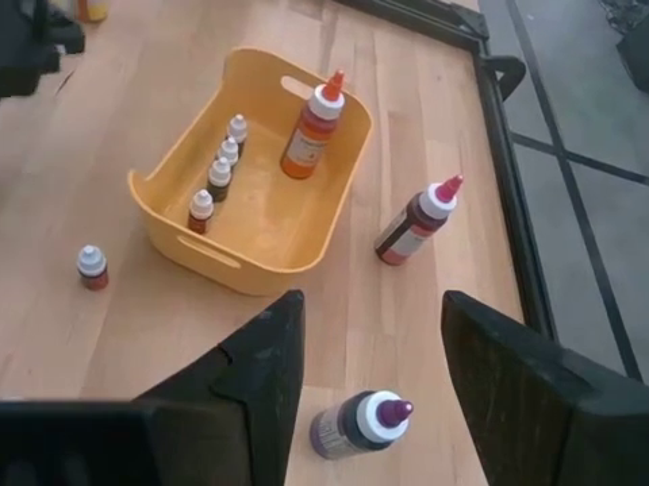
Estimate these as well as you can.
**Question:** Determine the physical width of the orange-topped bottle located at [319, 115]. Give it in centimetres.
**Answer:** 3

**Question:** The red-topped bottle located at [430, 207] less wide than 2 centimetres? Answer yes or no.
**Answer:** No

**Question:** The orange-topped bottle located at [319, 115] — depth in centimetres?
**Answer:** 37

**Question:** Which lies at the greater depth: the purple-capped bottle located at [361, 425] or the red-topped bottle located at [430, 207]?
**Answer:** red-topped bottle

